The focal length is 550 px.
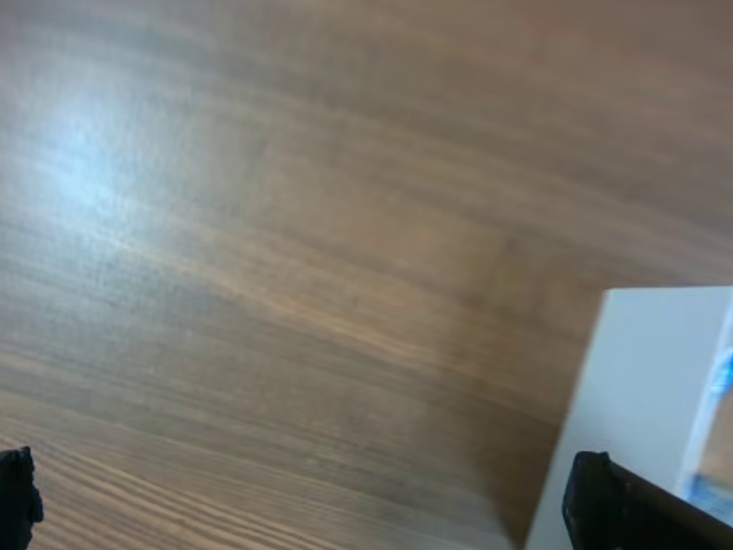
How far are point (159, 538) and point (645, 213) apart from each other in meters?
0.37

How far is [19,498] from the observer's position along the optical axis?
0.09 metres

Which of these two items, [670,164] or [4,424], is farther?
[670,164]

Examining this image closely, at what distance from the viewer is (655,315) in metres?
0.32

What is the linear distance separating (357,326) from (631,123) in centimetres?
22.3

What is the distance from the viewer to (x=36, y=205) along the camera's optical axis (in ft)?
1.04

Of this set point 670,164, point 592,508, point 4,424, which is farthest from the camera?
point 670,164

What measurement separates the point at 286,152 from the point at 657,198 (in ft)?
0.80

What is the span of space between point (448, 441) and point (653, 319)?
13.7 cm

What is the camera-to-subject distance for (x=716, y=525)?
0.07 meters

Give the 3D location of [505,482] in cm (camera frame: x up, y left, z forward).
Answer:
(-13.1, -8.7, 35.8)

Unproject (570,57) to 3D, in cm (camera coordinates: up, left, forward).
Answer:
(14.2, -13.1, 37.8)

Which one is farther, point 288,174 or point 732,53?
point 732,53

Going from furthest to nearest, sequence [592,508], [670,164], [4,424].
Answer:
[670,164] → [4,424] → [592,508]

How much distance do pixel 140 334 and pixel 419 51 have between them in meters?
0.25

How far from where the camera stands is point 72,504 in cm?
31.4

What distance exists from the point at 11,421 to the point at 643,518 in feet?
1.14

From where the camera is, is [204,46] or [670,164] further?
[670,164]

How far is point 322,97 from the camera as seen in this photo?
350mm

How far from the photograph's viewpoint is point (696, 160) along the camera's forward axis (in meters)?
0.39

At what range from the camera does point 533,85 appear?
0.37 m

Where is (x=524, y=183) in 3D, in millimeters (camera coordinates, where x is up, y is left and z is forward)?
(59, -100, 369)

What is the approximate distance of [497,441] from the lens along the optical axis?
0.36 m
